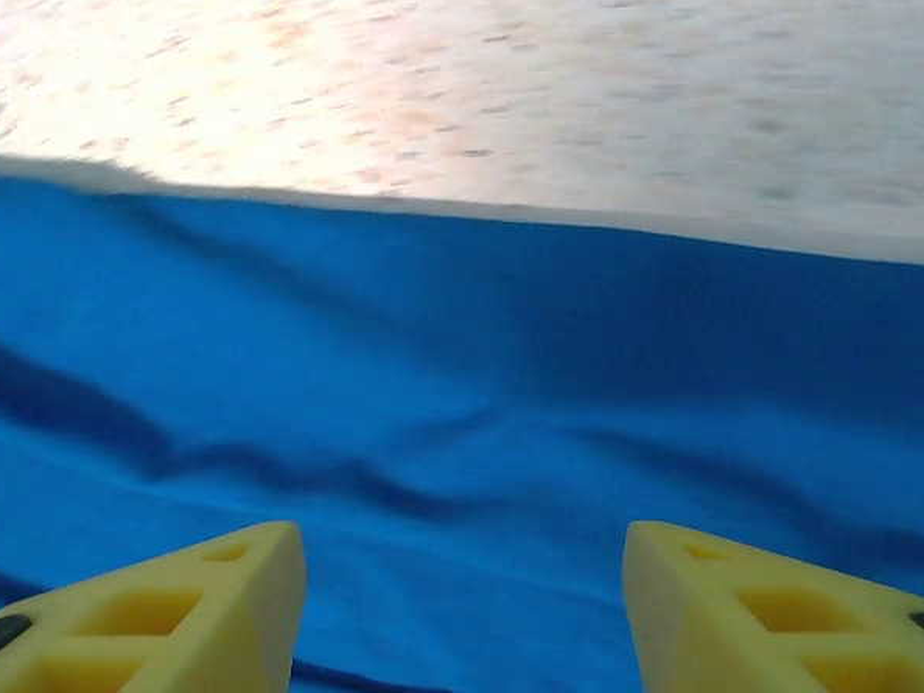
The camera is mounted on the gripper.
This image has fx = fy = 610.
**Question:** Let me know the depth of the blue fabric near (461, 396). Answer in inches. Round it. Leave out the unit.
**Answer:** 7

